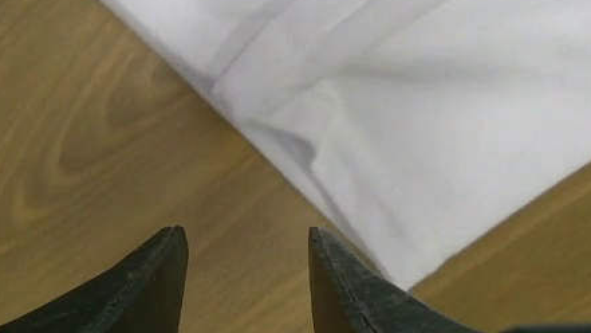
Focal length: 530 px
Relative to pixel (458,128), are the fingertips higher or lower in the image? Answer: lower
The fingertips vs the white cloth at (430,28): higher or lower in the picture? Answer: lower
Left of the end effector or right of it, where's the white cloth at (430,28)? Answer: right
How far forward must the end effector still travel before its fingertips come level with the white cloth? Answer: roughly 0.061 m
